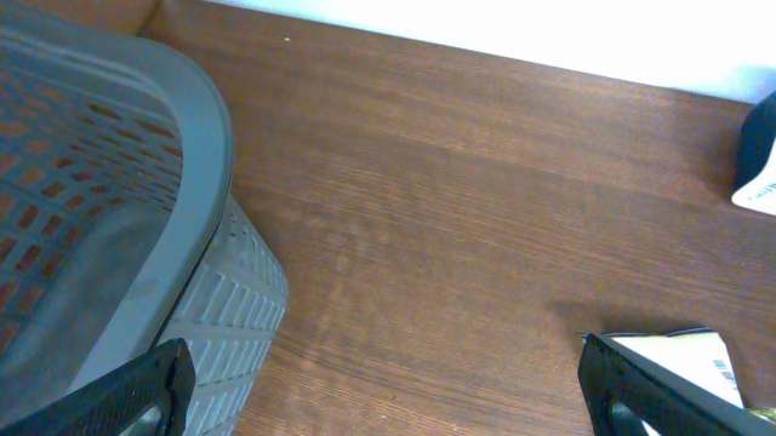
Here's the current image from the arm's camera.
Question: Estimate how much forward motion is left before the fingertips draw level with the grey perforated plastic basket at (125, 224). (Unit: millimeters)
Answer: The grey perforated plastic basket at (125, 224): 300 millimetres.

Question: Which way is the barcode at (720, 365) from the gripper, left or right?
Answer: I'm going with right.

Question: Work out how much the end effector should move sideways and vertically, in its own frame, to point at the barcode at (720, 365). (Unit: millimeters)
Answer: The sideways and vertical offset from the gripper's axis to the barcode at (720, 365) is 298 millimetres to the right and 200 millimetres down.

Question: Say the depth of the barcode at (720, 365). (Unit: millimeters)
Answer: Estimated at 350 millimetres.

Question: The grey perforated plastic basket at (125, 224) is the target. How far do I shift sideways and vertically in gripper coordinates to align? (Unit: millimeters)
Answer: The gripper should go 283 millimetres to the left and 117 millimetres down.

